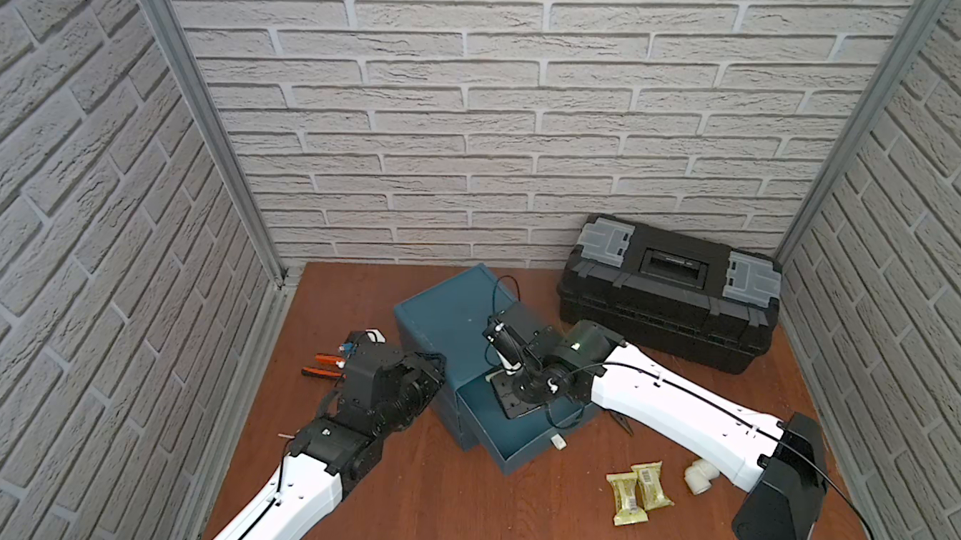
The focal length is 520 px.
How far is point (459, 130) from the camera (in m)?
0.993
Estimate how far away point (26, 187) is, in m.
0.592
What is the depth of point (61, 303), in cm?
64.4
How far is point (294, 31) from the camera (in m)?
0.854
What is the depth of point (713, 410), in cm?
50.4
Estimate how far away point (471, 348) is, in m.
0.818
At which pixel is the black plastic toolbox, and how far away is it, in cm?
(677, 293), 97.0 cm
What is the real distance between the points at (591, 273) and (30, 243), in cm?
83.0
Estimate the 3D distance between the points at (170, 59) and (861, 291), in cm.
128.0
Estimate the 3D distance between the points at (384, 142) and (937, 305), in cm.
98.1
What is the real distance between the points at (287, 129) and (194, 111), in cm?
15.3
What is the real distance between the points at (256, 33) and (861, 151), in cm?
109.9
